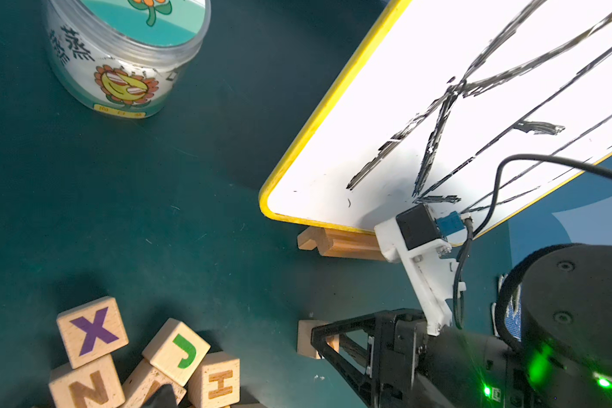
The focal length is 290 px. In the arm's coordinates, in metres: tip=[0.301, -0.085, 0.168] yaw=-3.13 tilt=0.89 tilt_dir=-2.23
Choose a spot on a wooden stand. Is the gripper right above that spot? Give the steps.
Wooden stand: pixel (338, 243)
Going straight down, the gripper lands at: (176, 333)
Offset right in the picture ≈ 0.125 m
Offset up in the picture ≈ 0.061 m
Picture right, in the arm's axes = (cos(yaw), sin(yaw)) = (cos(-3.13), sin(-3.13)) = (-1.000, -0.012)
Picture up, in the arm's axes = (-sin(yaw), cos(yaw)) = (0.012, -1.000)
Move = offset right × picture right + offset up × picture up = 0.125 × (-1.000, -0.012) + 0.061 × (0.012, -1.000) = (-0.124, -0.062) m
Target = tip + move = (0.301, -0.085) + (-0.124, -0.062) = (0.177, -0.147) m
Length of the move = √((-0.124)² + (-0.062)²) = 0.139 m
Lined up (within 0.02 m)? 0.139 ≥ 0.02, so no
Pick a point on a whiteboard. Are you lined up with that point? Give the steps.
Whiteboard: pixel (543, 46)
Going straight down, the gripper lands at: (176, 333)
Offset right in the picture ≈ 0.141 m
Offset up in the picture ≈ 0.153 m
Picture right, in the arm's axes = (cos(yaw), sin(yaw)) = (cos(-3.13), sin(-3.13)) = (-1.000, -0.012)
Picture up, in the arm's axes = (-sin(yaw), cos(yaw)) = (0.012, -1.000)
Move = offset right × picture right + offset up × picture up = 0.141 × (-1.000, -0.012) + 0.153 × (0.012, -1.000) = (-0.139, -0.155) m
Target = tip + move = (0.301, -0.085) + (-0.139, -0.155) = (0.162, -0.240) m
Length of the move = √((-0.139)² + (-0.155)²) = 0.208 m
Lined up (within 0.02 m)? 0.208 ≥ 0.02, so no
